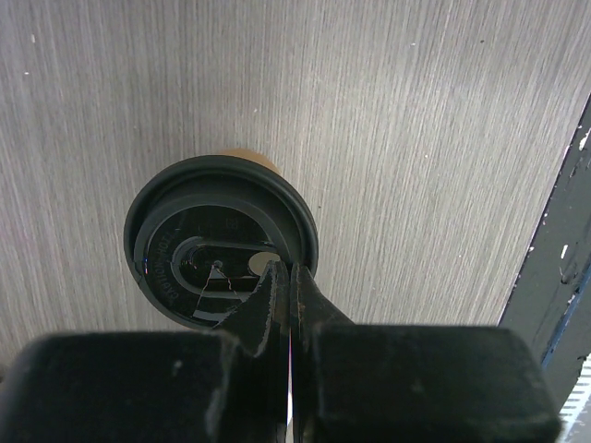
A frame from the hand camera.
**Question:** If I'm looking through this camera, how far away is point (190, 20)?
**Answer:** 8.7 inches

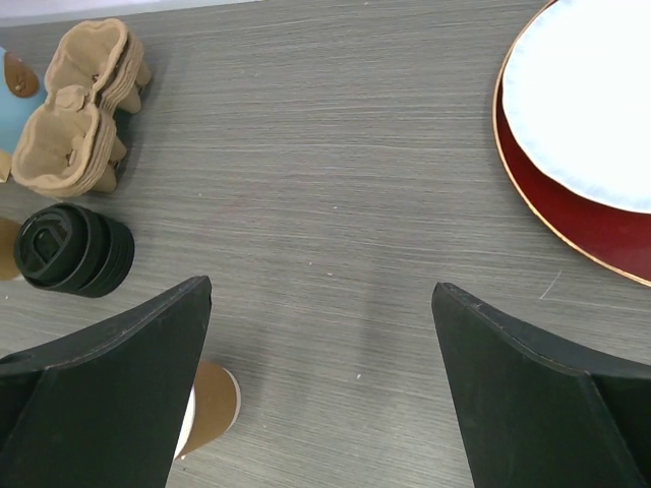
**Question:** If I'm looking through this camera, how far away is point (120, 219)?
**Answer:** 17.7 inches

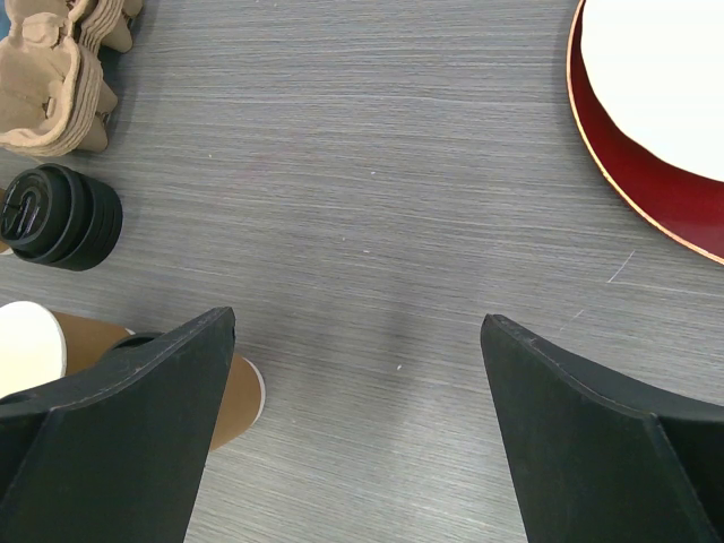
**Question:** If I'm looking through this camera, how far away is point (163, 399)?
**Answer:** 3.9 inches

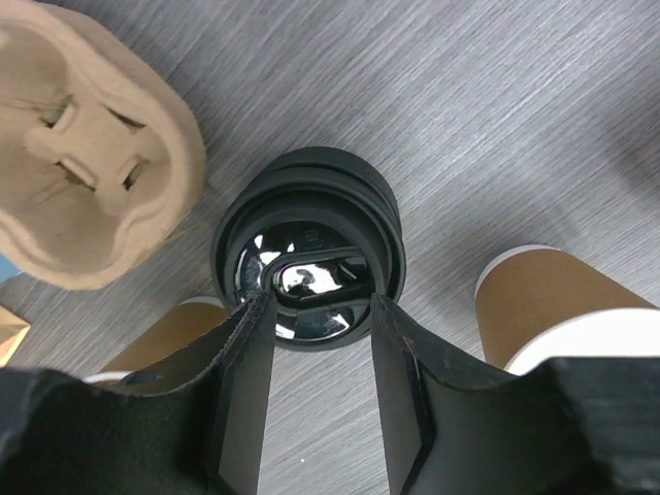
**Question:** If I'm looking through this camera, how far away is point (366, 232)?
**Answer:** 6.5 inches

